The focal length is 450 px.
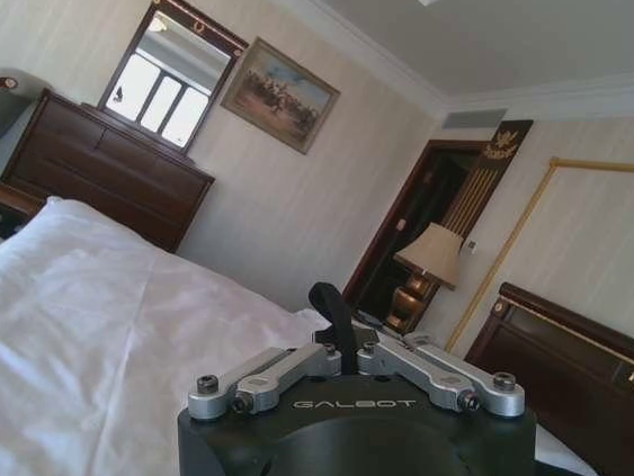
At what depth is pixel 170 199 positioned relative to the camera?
3.02m

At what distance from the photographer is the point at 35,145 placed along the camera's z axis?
2706 mm

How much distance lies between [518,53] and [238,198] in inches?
88.58

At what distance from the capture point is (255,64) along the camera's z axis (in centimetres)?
343.0

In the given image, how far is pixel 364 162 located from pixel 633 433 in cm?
273.7

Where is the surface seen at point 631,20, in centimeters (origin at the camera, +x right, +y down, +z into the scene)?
(145.9, -101.0, 204.5)

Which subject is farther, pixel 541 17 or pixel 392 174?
pixel 392 174

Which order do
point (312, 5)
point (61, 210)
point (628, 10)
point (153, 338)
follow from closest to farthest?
point (153, 338) → point (61, 210) → point (628, 10) → point (312, 5)

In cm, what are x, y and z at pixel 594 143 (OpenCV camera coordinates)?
(153.8, -52.5, 244.7)

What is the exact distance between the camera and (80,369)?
68.8cm

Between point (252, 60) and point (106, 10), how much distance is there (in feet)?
3.45

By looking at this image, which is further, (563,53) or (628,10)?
(563,53)

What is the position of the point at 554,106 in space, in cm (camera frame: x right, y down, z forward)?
(152.9, -84.8, 283.8)

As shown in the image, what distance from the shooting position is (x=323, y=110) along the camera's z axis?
3674 millimetres

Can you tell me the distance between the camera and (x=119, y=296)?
1.01 metres

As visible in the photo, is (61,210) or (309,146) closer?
(61,210)

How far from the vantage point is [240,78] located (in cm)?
342.0

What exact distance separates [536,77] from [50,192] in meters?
3.21

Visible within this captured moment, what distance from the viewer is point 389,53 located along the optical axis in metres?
3.69

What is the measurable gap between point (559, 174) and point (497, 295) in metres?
0.78

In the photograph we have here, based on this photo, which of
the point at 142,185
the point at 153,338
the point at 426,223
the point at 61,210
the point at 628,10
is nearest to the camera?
the point at 153,338

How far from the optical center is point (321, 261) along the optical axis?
3967 mm

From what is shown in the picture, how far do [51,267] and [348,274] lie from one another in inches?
126.38
